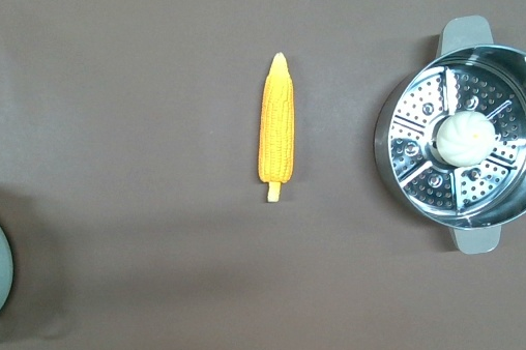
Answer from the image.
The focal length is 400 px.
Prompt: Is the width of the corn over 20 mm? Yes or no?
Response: yes

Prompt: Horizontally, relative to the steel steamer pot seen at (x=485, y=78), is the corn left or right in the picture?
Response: left

